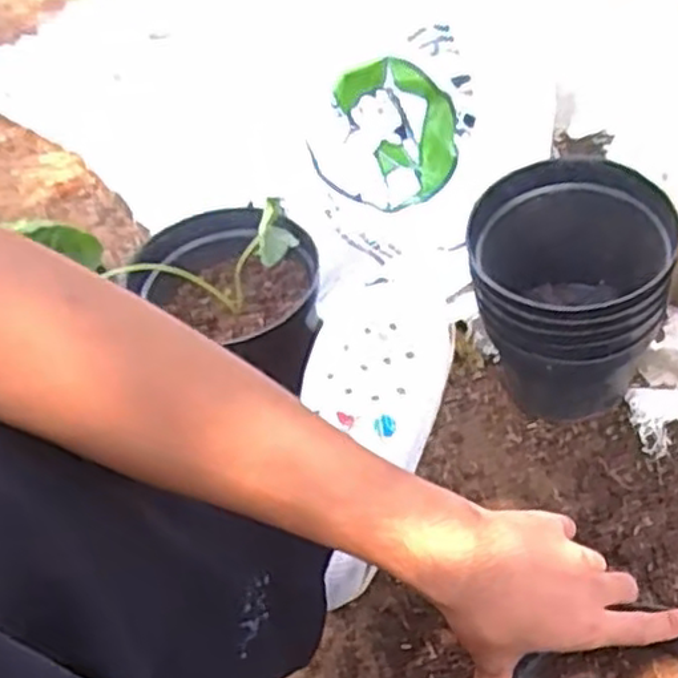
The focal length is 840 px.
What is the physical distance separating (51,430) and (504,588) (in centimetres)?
20.7

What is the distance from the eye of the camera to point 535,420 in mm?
811

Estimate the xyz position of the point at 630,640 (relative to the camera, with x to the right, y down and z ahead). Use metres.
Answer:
(0.162, 0.168, 0.431)

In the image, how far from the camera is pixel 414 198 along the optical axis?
3.281 ft

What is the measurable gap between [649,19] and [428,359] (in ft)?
1.882

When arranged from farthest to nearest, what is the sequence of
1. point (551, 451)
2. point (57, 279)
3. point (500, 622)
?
point (551, 451) > point (500, 622) > point (57, 279)

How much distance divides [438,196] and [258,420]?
69.3 cm

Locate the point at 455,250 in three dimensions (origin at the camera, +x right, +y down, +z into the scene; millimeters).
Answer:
(134, -95, 975)

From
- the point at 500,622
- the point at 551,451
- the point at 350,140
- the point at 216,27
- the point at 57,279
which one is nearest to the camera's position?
the point at 57,279

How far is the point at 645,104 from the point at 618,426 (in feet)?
1.350

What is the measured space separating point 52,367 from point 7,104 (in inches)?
44.47

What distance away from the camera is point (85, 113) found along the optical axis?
1.358 metres

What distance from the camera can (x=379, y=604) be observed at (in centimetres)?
70.8

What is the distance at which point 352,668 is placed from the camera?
67.8 centimetres

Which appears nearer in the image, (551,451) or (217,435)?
(217,435)

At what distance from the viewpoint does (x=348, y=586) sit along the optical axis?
639 mm

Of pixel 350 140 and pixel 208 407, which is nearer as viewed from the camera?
pixel 208 407

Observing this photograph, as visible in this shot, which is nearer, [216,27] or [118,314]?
[118,314]

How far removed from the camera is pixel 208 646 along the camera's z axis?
44.2 cm

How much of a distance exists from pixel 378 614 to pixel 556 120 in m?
0.647

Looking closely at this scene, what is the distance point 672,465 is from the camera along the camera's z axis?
29.44 inches

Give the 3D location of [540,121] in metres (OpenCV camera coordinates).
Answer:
(0.241, -0.249, 1.029)

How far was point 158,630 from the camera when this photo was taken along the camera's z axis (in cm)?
40.0
